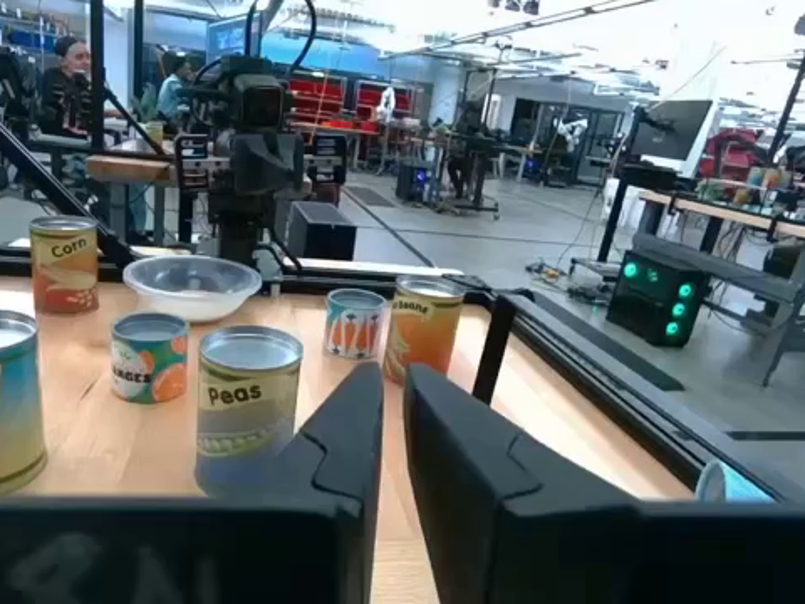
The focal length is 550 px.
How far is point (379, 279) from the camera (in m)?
0.826
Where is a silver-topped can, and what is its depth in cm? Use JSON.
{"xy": [249, 354], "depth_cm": 34.1}
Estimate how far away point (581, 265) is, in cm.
413.9
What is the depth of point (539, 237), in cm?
471.4
